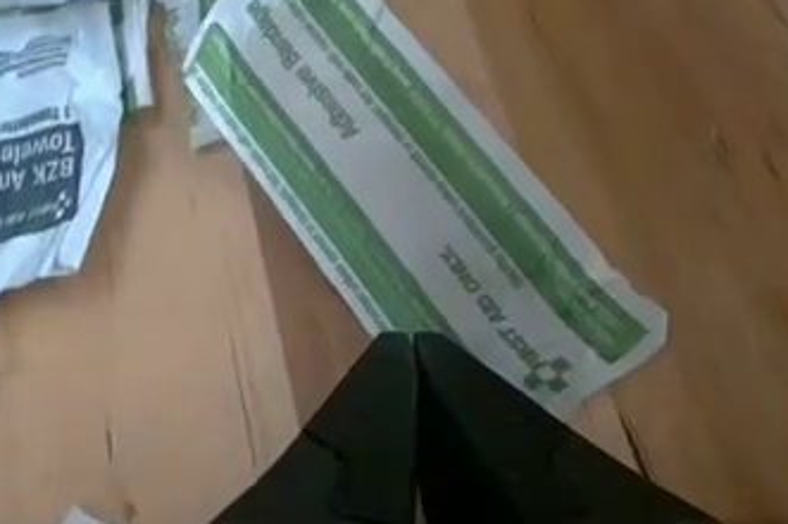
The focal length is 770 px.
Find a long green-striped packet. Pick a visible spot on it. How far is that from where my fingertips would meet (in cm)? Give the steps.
Where the fingertips would meet: pixel (421, 359), depth ≈ 10.9 cm
Long green-striped packet: pixel (403, 158), depth ≈ 12.4 cm
Forward = object depth − fingertip depth = 12.4 − 10.9 = 1.5 cm
Right of the fingertips ≈ -0.1 cm
Down from the fingertips ≈ -3.0 cm
Straight-line distance = √(forward² + right² + down²) = √(1.5² + (-0.1)² + (-3.0)²) = 3.4 cm
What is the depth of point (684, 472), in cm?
10.2
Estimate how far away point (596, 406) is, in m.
0.107
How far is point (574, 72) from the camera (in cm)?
12.2
